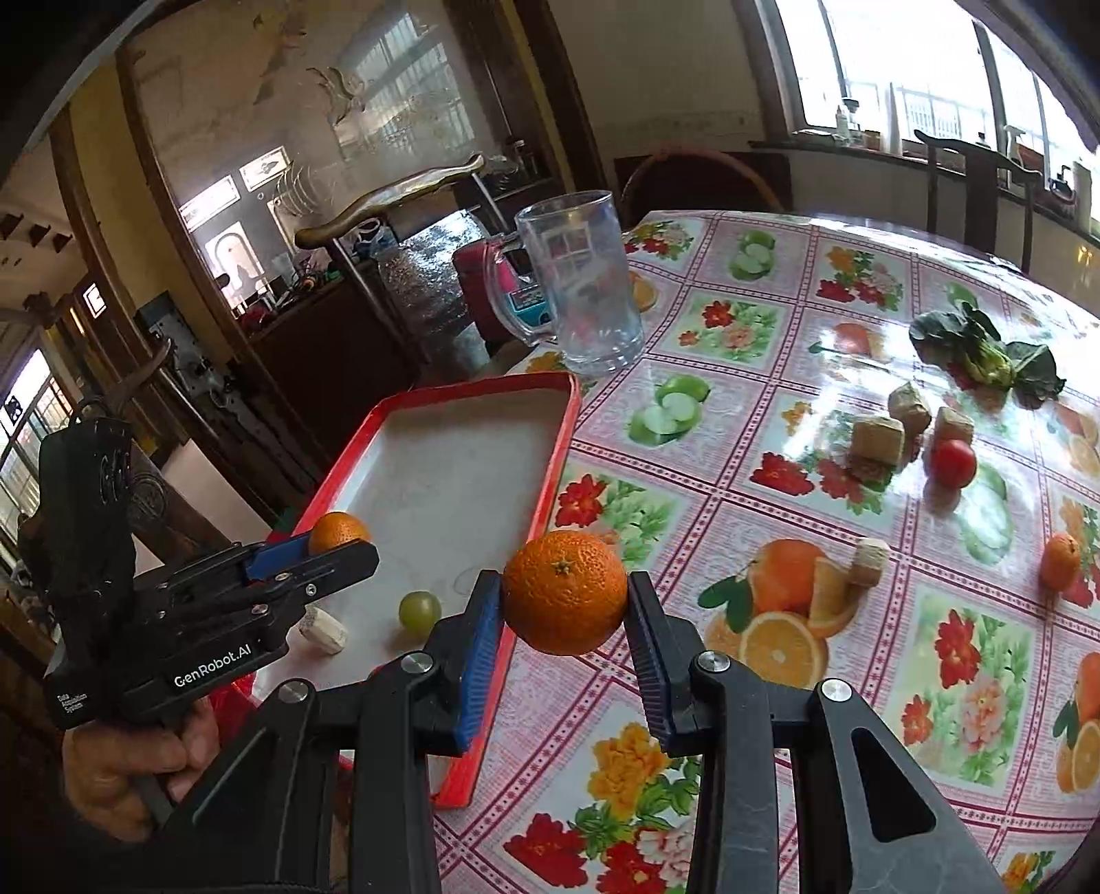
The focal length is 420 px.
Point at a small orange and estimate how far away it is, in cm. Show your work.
Position in the image: (567, 582)
Opposite edges: (564, 530), (564, 655)
Size in the image = 655 - 530 = 125 px
Physical size ≈ 3.4 cm
Depth = focal length * physical size / size in the image = 420 * 3.4 / 125 = 11.4 cm
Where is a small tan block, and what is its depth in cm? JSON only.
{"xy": [876, 436], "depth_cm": 20.9}
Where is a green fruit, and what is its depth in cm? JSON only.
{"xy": [418, 613], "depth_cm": 21.6}
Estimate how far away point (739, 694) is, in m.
0.066
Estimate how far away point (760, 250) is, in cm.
38.2
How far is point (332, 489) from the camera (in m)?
0.325
